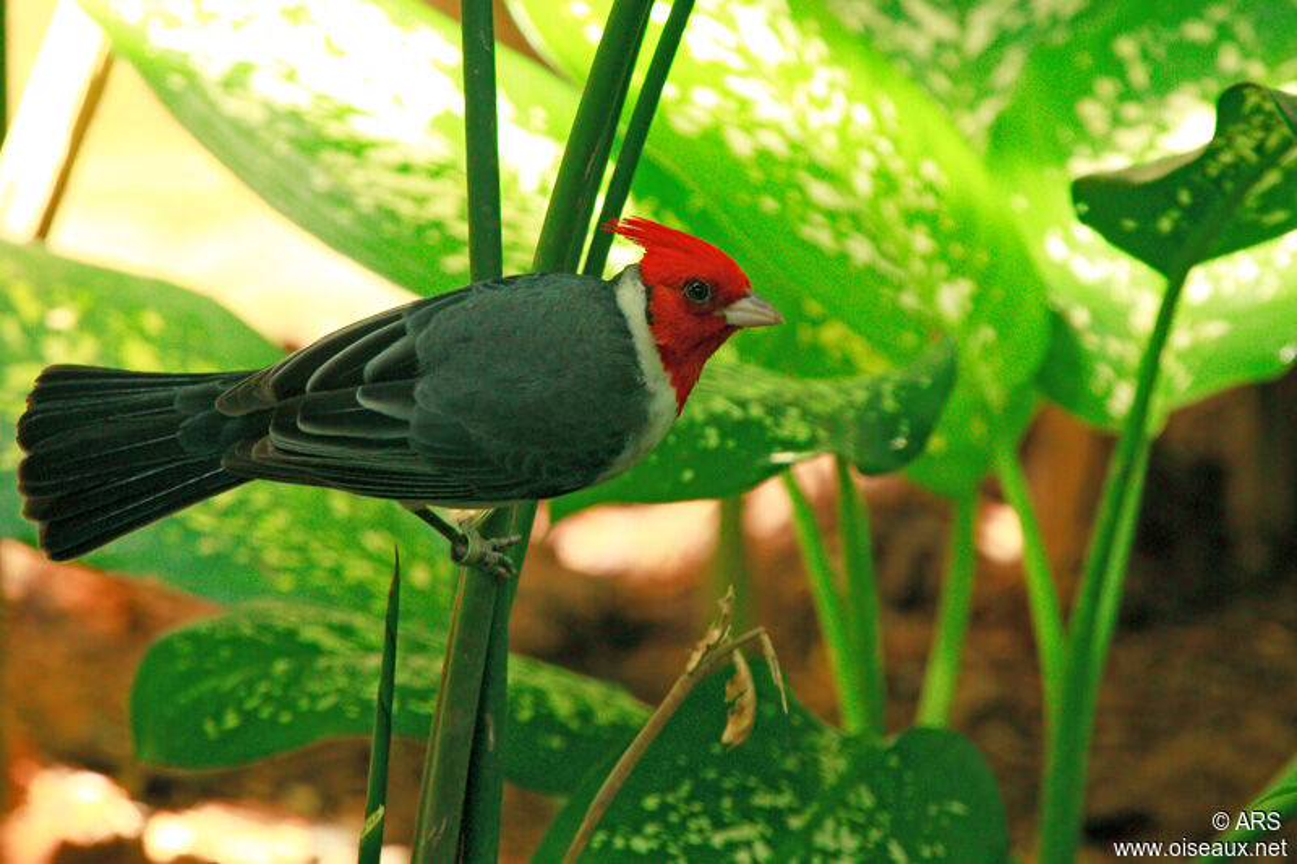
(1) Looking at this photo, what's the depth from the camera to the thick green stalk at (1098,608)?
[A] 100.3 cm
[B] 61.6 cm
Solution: B
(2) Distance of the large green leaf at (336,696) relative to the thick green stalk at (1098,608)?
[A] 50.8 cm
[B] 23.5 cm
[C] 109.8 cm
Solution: B
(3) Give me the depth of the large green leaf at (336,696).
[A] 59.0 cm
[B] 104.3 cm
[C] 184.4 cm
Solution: A
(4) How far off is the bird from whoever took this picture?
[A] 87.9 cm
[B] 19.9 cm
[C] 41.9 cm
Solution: C
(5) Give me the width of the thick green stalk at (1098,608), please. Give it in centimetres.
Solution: 1.2 cm
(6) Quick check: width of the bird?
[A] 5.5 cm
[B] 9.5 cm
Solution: A
